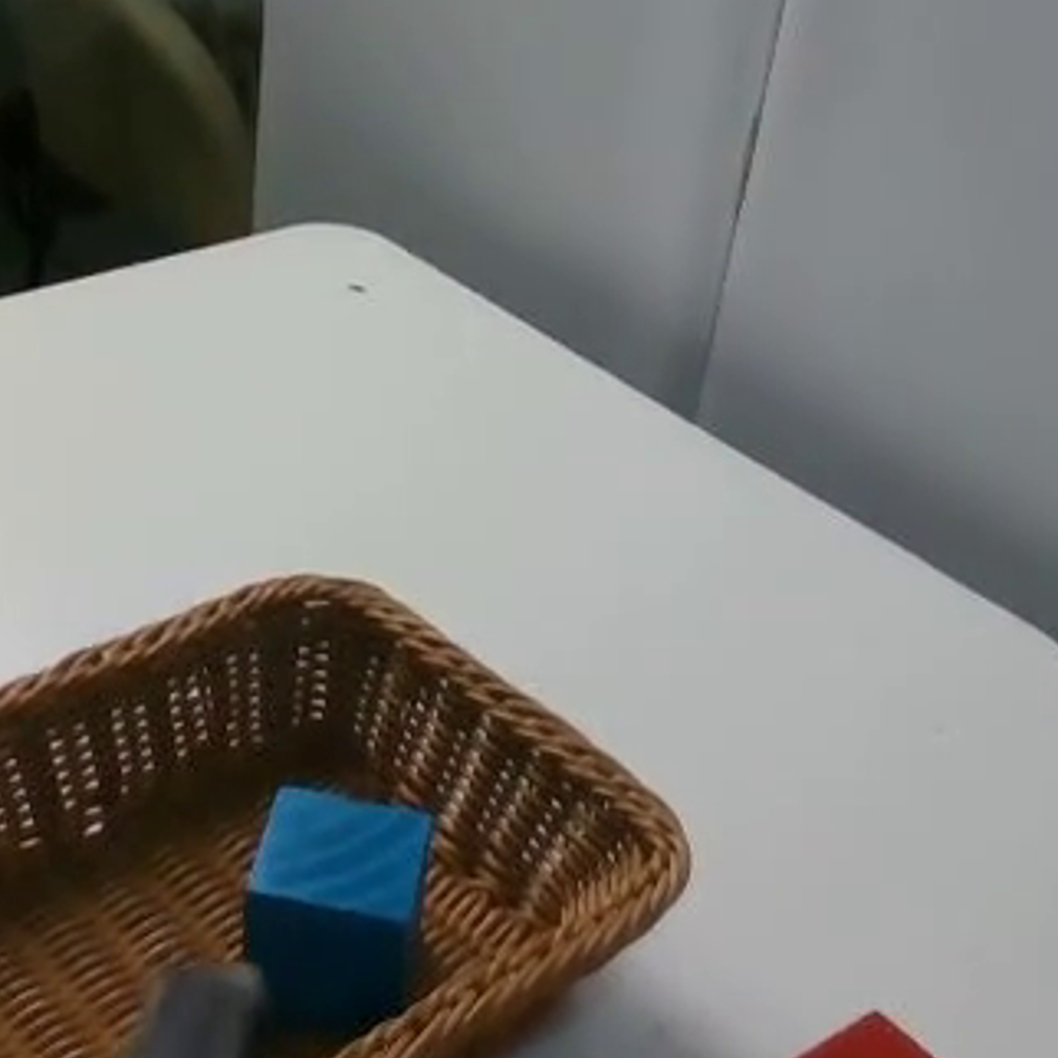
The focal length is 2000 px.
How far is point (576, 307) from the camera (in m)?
1.11
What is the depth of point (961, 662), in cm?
82.4
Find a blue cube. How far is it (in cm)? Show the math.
Position in the image: (333, 908)
Opposite edges: (322, 1029), (345, 800)
Span in the image = √((345 - 322)² + (1029 - 800)²) = 230 px
Physical span ≈ 6.9 cm
Depth = focal length · physical span / span in the image = 2000 · 6.9 / 230 = 60.0 cm
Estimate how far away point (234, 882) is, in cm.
67.1
